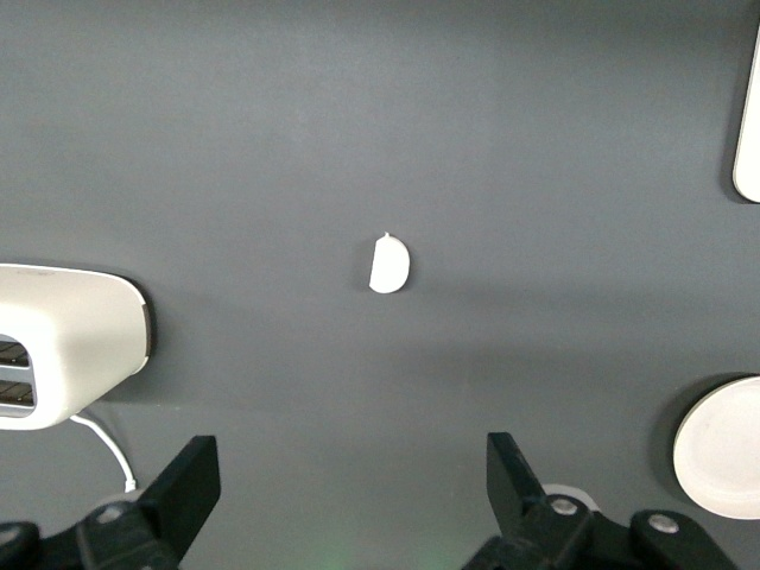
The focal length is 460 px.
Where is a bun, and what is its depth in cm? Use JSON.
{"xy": [388, 263], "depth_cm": 52.2}
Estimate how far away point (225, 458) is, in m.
0.633
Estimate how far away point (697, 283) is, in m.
0.534
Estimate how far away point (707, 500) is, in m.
0.583
